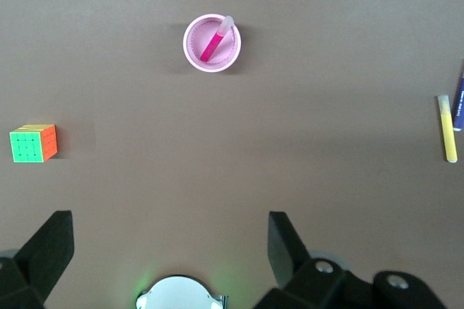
Question: In this camera frame, is the pink marker @ column 226, row 23 above or below where the gripper is pointing, i.e. should it move up or down?
Answer: Up.

Question: Looking down the gripper's axis, how far ahead of the tips is the pink marker @ column 226, row 23?
Answer: Around 13.9 inches.

Question: Is it a move to the right to line the TCP up with the pink marker @ column 226, row 23? Write 1 for yes and 0 for no.
Answer: 1

